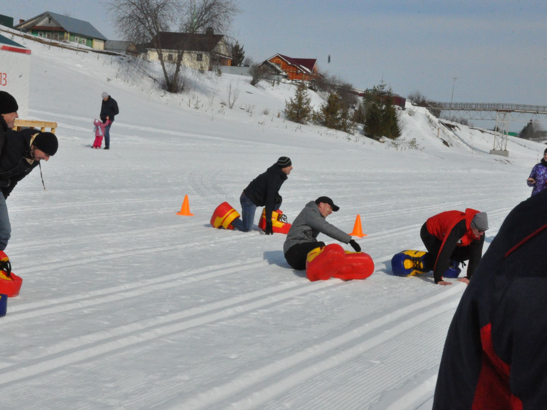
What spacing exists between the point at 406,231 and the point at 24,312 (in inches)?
271

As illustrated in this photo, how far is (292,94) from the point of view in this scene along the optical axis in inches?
1913

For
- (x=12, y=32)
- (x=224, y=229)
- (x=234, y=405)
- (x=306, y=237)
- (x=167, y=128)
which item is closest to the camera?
(x=234, y=405)

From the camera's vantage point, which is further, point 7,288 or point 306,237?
point 306,237

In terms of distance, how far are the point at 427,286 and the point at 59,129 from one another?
15892mm

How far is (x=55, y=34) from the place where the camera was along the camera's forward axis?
2808 inches

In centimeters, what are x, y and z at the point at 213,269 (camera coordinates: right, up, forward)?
(-70, -75, 707)

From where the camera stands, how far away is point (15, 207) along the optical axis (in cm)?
986

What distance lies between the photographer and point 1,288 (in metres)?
5.41

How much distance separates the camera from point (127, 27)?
117 ft

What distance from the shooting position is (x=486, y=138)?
7343cm

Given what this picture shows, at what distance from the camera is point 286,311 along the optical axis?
568 cm

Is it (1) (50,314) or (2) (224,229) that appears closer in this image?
(1) (50,314)

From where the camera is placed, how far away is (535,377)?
1023 mm

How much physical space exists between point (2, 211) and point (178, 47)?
105 feet

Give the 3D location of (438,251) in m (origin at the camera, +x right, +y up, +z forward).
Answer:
(1.99, -0.56, 7.36)

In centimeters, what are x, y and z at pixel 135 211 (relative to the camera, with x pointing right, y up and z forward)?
(-236, -12, 1040)

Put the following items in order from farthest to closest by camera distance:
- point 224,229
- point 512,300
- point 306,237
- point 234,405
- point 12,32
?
point 12,32 > point 224,229 > point 306,237 > point 234,405 > point 512,300

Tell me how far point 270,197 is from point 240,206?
2769 millimetres

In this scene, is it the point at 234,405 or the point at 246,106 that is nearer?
the point at 234,405

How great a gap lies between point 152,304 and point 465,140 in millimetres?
66801

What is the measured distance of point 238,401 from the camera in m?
3.69

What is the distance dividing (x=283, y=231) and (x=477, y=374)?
873 centimetres
